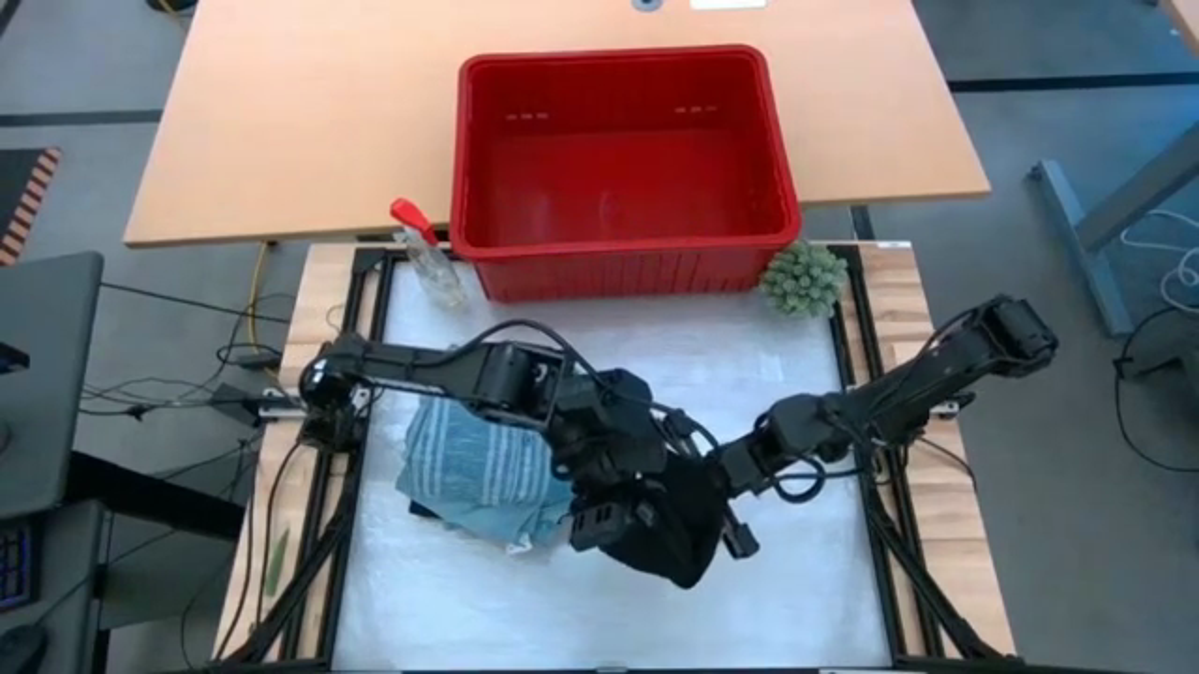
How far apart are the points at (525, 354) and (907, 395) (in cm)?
43.9
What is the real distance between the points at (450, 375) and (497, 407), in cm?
5.6
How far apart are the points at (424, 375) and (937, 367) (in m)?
0.558
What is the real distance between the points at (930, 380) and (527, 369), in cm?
45.3
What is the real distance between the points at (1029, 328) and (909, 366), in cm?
13.8
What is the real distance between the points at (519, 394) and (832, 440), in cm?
38.6
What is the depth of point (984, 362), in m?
0.648
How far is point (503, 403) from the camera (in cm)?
55.8
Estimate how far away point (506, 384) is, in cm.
55.3
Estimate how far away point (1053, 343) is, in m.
0.680
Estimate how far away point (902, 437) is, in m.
0.897
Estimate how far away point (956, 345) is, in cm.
66.1
